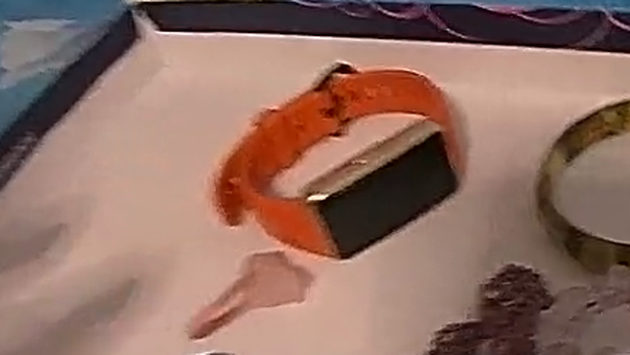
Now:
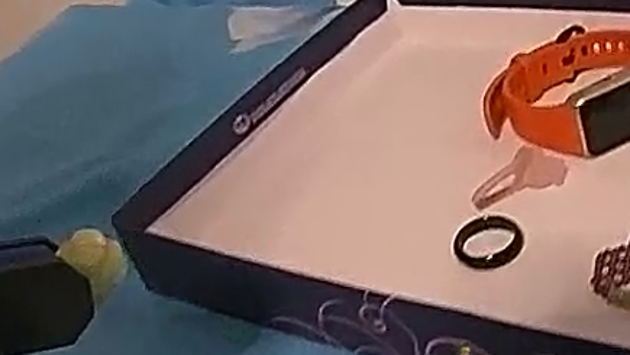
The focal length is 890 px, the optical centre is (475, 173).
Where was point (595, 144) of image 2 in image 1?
[347, 242]
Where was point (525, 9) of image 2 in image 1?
[295, 35]
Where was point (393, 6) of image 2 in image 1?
[147, 33]
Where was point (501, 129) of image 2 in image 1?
[240, 218]
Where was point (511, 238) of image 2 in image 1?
out of view
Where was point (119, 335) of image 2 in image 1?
out of view
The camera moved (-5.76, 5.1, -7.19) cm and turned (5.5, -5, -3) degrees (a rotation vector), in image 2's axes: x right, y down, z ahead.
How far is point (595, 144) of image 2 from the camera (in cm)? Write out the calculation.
Match in image 1: (347, 242)
Lens distortion: small
Without the rotation = (347, 242) rotated by (-5.5, 5, 3) degrees = (419, 323)
Shift in y = 323 - 144 = 179 px
Pixels from centre = 323 - 173 = 150 px
Depth = (focal length · move down - pixels from centre · move ahead) / shift = (890 · 5.1 - 150 · (-7.19)) / 179 = (4539 - (-1078.5)) / 179 = 5617.5 / 179 = 31.4 cm
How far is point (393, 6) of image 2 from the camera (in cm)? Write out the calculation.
Match in image 1: (147, 33)
Lens distortion: too large to triangulate
Estimated depth ≈ 41.5 cm
